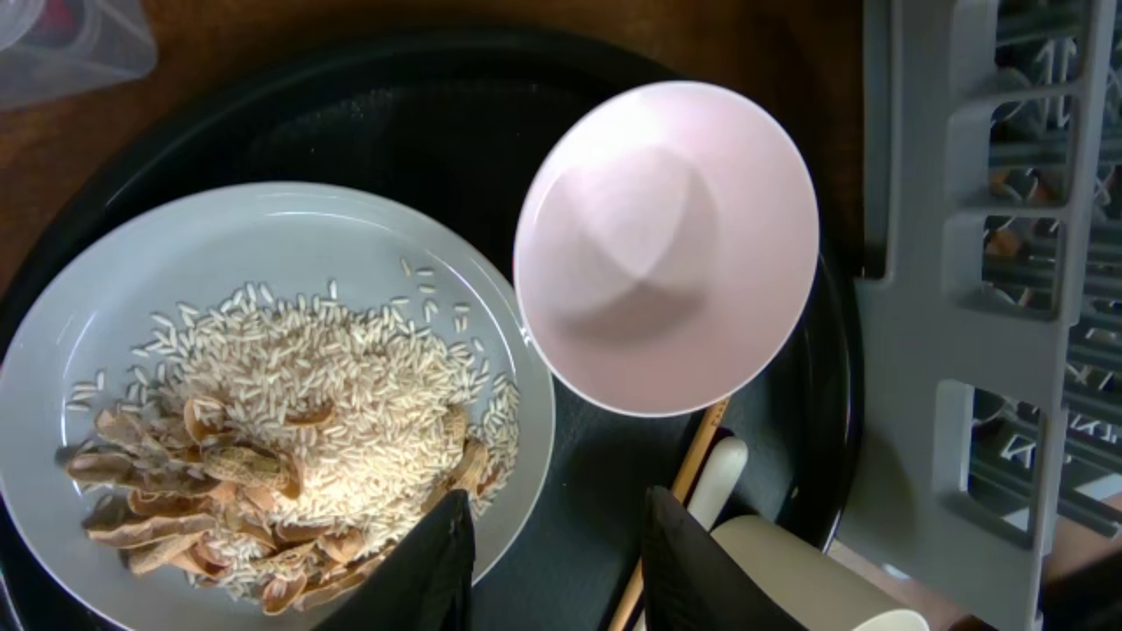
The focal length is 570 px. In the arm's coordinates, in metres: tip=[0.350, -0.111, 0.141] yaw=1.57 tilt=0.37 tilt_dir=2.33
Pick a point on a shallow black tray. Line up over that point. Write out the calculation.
Shallow black tray: pixel (418, 116)
Going straight down, the gripper lands at: (463, 328)
Offset right in the picture ≈ -0.015 m
Offset up in the picture ≈ 0.082 m
Picture right, in the arm's axes = (cos(yaw), sin(yaw)) = (cos(1.57), sin(1.57)) = (0.001, 1.000)
Picture up, in the arm's axes = (-sin(yaw), cos(yaw)) = (-1.000, 0.001)
Move = offset right * picture right + offset up * picture up = -0.015 * (0.001, 1.000) + 0.082 * (-1.000, 0.001) = (-0.082, -0.015) m
Target = tip + move = (0.350, -0.111) + (-0.082, -0.015) = (0.268, -0.126) m
Length of the move = sqrt((-0.082)^2 + (-0.015)^2) = 0.083 m
Lined up before the move (within 0.02 m)? 0.083 >= 0.02, so no
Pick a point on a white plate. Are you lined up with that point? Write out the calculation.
White plate: pixel (286, 235)
Going straight down, the gripper lands at: (463, 328)
Offset right in the picture ≈ -0.063 m
Offset up in the picture ≈ 0.039 m
Picture right, in the arm's axes = (cos(yaw), sin(yaw)) = (cos(1.57), sin(1.57)) = (0.001, 1.000)
Picture up, in the arm's axes = (-sin(yaw), cos(yaw)) = (-1.000, 0.001)
Move = offset right * picture right + offset up * picture up = -0.063 * (0.001, 1.000) + 0.039 * (-1.000, 0.001) = (-0.039, -0.063) m
Target = tip + move = (0.350, -0.111) + (-0.039, -0.063) = (0.311, -0.174) m
Length of the move = sqrt((-0.039)^2 + (-0.063)^2) = 0.074 m
Lined up (within 0.02 m)? 0.074 >= 0.02, so no
